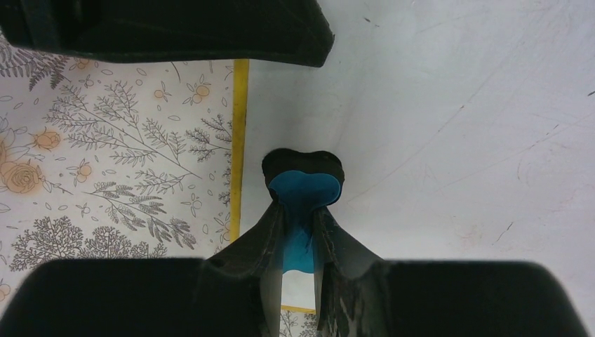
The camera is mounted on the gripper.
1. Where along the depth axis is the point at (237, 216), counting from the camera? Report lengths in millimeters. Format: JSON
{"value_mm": 176}
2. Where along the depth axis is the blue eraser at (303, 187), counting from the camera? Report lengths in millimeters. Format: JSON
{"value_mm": 131}
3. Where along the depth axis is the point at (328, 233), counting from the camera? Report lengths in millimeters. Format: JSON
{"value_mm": 99}
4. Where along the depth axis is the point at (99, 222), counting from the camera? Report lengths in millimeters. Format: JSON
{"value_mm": 269}
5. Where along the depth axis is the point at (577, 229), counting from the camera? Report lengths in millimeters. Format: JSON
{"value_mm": 166}
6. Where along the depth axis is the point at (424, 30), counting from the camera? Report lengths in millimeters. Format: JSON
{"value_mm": 106}
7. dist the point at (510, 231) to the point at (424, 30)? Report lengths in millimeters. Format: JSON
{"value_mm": 129}
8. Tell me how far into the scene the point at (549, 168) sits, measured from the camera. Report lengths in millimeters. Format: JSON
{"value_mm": 140}
